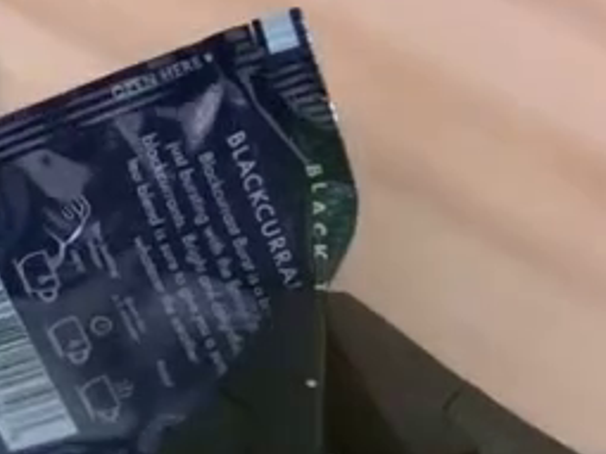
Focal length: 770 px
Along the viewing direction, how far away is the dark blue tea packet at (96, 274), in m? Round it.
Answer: 0.11
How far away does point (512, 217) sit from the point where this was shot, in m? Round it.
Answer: 0.17
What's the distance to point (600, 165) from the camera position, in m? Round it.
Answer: 0.17
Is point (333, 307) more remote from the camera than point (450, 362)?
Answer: no
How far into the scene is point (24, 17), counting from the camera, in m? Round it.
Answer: 0.17
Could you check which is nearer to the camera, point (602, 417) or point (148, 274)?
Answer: point (148, 274)
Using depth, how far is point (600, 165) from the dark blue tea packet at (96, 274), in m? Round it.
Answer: 0.12
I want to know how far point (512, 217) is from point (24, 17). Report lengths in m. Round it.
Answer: 0.12
